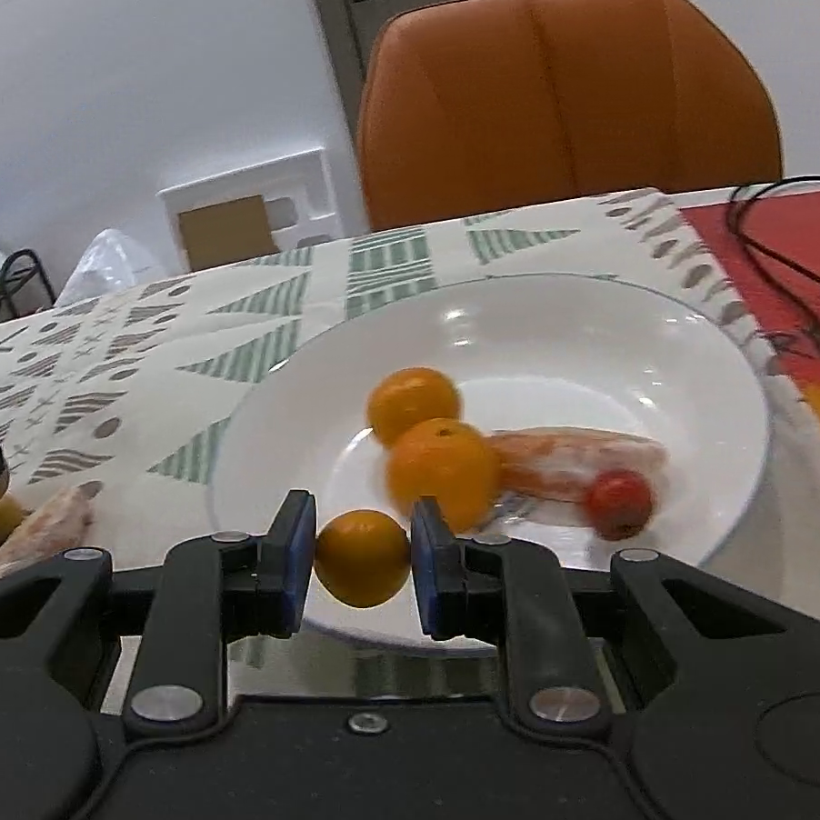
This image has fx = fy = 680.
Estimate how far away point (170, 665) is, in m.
0.062
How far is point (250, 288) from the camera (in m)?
0.489
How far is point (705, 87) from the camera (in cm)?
64.4
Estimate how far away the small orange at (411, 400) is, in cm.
27.1
